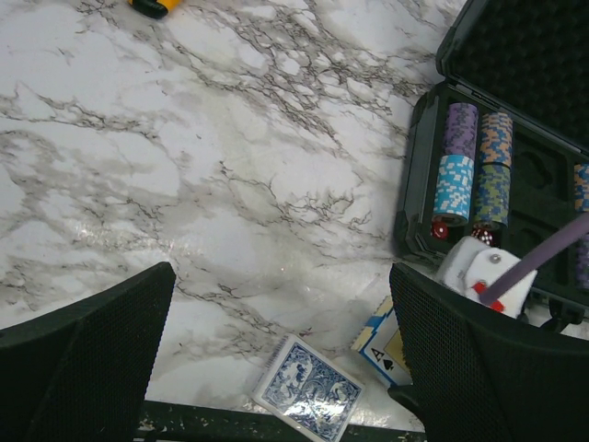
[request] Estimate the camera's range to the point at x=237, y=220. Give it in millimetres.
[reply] 350 millimetres.
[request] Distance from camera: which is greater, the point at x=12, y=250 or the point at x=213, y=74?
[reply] The point at x=213, y=74.
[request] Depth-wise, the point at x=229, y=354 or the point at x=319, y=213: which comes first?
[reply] The point at x=229, y=354.
